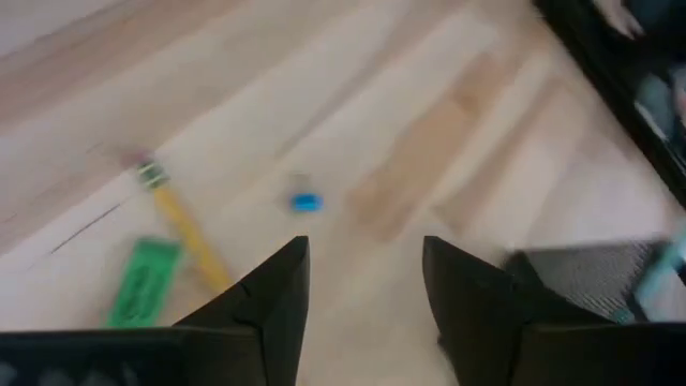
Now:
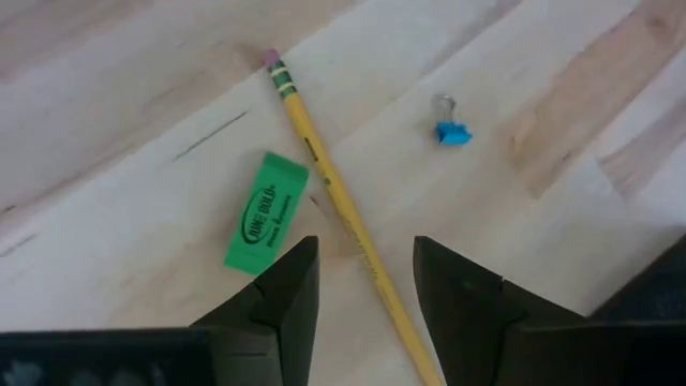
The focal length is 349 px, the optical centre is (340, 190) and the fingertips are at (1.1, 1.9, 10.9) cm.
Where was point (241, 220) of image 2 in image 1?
[117, 300]
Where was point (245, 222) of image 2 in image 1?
[121, 302]
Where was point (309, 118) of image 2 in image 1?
[180, 203]
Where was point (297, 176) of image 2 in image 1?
[170, 255]
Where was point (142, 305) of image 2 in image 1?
out of view
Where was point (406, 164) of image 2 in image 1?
[269, 231]
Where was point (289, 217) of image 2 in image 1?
[164, 291]
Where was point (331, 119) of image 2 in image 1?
[200, 202]
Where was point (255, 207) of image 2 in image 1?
[129, 288]
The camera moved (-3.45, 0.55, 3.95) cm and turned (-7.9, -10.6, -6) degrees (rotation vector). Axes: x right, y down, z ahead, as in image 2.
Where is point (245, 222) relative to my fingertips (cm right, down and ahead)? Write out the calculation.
In image 1: (121, 302)
Lens distortion: small
With the camera's turn undone = (121, 302) rotated by (7.9, 10.6, 6) degrees = (200, 226)
Parallax in x = 200 − 245 = -45 px
Pixels from centre = 200 − 340 = -140 px
Depth = (focal length × move right − pixels from centre × move ahead) ÷ parallax = (349 × (-3.45) − (-140) × 3.95) ÷ (-45) = (-1204.05 − (-553)) ÷ (-45) = -651.05 ÷ (-45) = 14.5 cm
Right of the camera = (x − centre x) × depth ÷ focal length = (245 − 340) × 14.5 ÷ 349 = -3.9 cm
Down from the camera = (y − centre y) × depth ÷ focal length = (222 − 190) × 14.5 ÷ 349 = 1.3 cm
From the fingertips = (right, down, depth) − fingertips = (-3.9, 1.3, 14.5) − (1.1, 1.9, 10.9) = (-5.0, -0.6, 3.6) cm
Between the fingers? no
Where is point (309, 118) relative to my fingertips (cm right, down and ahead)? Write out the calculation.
In image 1: (180, 203)
Lens distortion: small
With the camera's turn undone = (180, 203) rotated by (7.9, 10.6, 6) degrees = (254, 143)
Parallax in x = 254 − 309 = -55 px
Pixels from centre = 254 − 340 = -86 px
Depth = (focal length × move right − pixels from centre × move ahead) ÷ parallax = (349 × (-3.45) − (-86) × 3.95) ÷ (-55) = (-1204.05 − (-339.7)) ÷ (-55) = -864.35 ÷ (-55) = 15.7 cm
Right of the camera = (x − centre x) × depth ÷ focal length = (309 − 340) × 15.7 ÷ 349 = -1.4 cm
Down from the camera = (y − centre y) × depth ÷ focal length = (118 − 190) × 15.7 ÷ 349 = -3.2 cm
From the fingertips = (right, down, depth) − fingertips = (-1.4, -3.2, 15.7) − (1.1, 1.9, 10.9) = (-2.5, -5.1, 4.8) cm
Between the fingers? no
